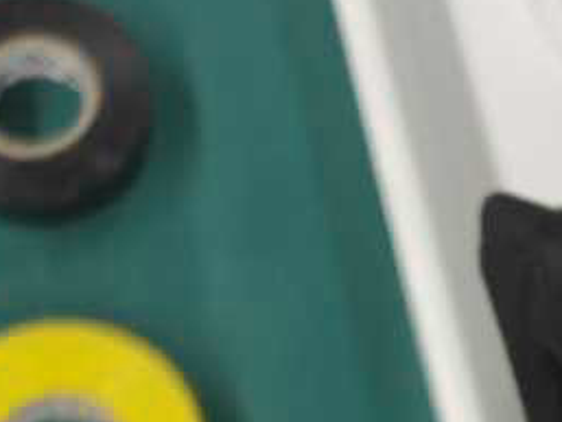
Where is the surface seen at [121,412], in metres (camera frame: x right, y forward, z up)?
(-0.043, 0.386, -0.053)

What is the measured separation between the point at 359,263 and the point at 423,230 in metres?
0.059

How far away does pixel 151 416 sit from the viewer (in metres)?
0.385

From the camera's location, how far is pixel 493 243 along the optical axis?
0.519ft

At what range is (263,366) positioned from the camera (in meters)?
0.413

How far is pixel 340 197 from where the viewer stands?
43.2 cm

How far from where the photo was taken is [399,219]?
1.219ft

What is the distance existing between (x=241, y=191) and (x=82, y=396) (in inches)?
3.21

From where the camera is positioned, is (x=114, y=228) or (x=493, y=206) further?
(x=114, y=228)

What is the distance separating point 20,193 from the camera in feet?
1.332

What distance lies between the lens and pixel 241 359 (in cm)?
41.4

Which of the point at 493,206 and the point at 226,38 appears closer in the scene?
the point at 493,206

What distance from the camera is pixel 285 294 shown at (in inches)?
16.57

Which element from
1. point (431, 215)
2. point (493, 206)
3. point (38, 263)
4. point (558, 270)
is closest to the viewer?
point (558, 270)

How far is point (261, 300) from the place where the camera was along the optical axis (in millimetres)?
420

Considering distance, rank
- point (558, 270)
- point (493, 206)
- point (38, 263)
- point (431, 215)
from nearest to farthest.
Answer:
point (558, 270)
point (493, 206)
point (431, 215)
point (38, 263)

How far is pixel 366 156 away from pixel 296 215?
28 mm

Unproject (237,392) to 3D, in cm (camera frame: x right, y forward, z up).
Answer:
(-1.3, 41.0, -5.1)

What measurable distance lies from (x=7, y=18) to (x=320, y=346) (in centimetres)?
13.2

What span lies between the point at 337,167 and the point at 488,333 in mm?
70

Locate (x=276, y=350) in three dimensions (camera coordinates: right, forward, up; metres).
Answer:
(-0.002, 0.415, -0.040)

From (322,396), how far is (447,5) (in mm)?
130

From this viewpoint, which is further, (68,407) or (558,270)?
(68,407)
